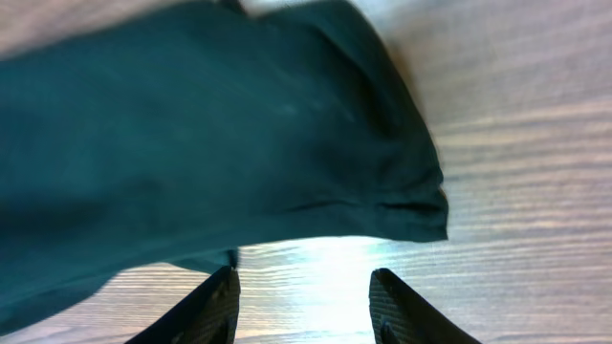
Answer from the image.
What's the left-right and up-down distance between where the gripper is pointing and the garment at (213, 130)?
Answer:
0.054 meters to the left and 0.016 meters up to line up with the garment at (213, 130).
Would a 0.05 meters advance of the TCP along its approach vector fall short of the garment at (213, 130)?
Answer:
Yes
